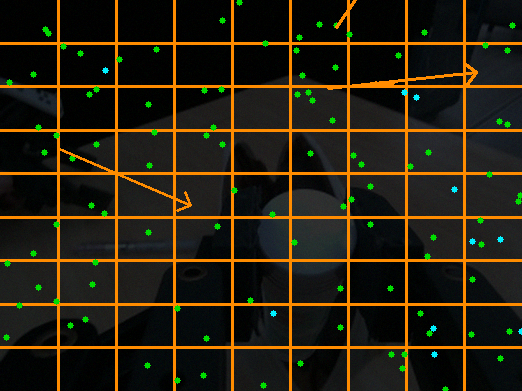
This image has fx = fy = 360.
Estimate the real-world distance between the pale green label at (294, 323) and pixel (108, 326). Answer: 9.4 in.
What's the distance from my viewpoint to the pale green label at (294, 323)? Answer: 4.2 in.
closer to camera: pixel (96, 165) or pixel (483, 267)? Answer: Pixel (483, 267).
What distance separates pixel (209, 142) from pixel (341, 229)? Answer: 17.6 in.
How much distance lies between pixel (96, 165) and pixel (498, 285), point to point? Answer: 19.0 in.
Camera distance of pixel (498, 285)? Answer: 11.8 in.
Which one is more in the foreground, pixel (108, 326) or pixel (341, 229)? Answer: Pixel (341, 229).
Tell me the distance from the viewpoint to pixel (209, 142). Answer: 20.4 in.
